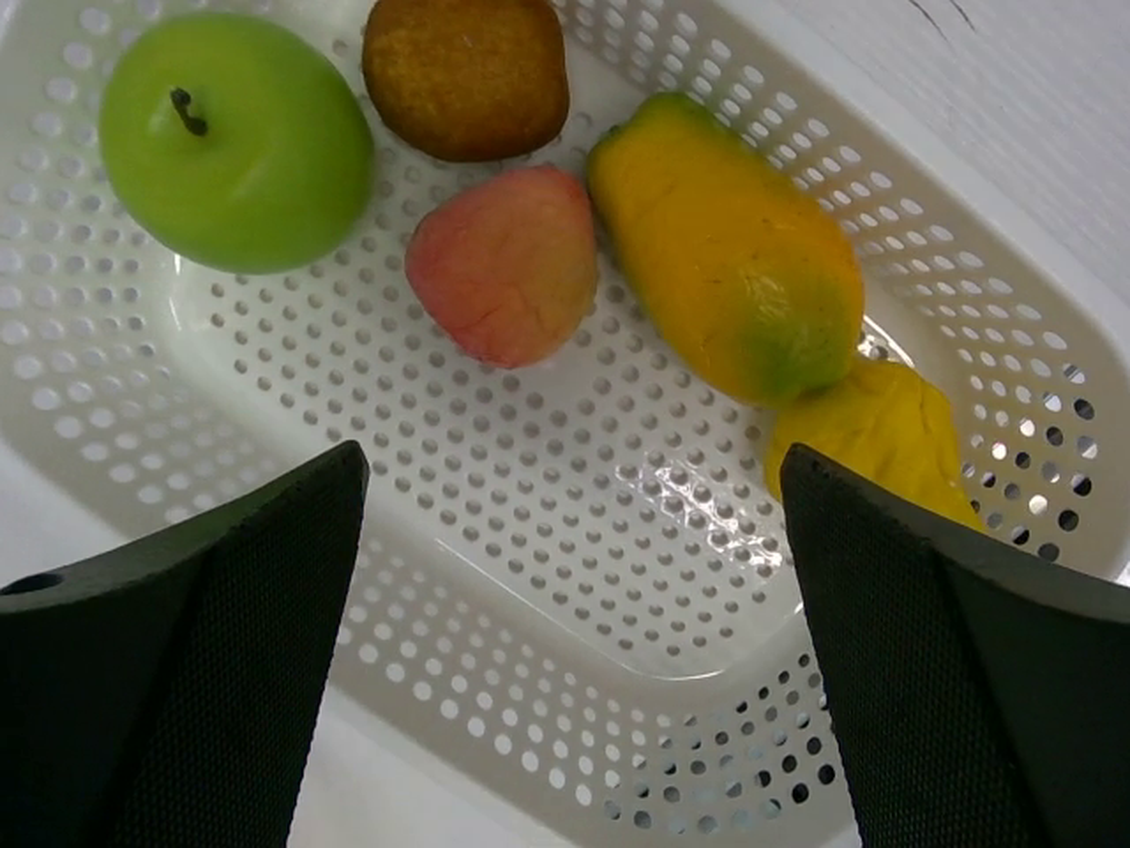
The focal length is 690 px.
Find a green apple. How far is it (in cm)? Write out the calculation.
Pixel: (232, 143)
Edges: (148, 231), (322, 57)
Size in the image = sqrt((322 - 148)^2 + (231 - 57)^2) = 246 px
Actual size: about 7.5 cm
Depth = focal length * actual size / size in the image = 690 * 7.5 / 246 = 21.0 cm
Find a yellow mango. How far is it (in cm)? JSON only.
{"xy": [733, 265], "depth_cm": 19.9}
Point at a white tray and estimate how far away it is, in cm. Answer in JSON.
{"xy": [532, 744], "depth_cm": 25.0}
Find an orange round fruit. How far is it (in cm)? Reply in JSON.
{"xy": [463, 73], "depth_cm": 21.1}
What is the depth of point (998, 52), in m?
0.243
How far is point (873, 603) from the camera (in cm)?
10.6
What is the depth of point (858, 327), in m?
0.215
